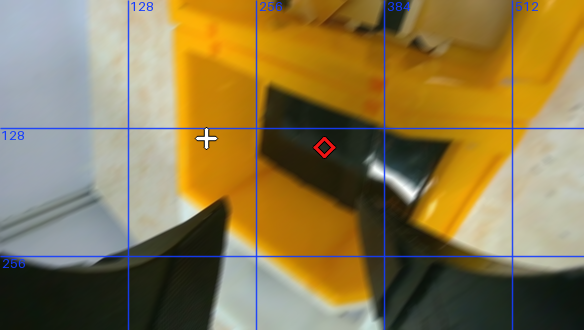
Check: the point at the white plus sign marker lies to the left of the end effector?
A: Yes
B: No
A: Yes

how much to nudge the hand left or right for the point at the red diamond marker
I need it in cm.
Right by 2.0 cm.

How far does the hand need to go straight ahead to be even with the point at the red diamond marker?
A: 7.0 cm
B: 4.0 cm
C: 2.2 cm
A: 7.0 cm

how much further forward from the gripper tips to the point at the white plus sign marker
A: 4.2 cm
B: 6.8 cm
B: 6.8 cm

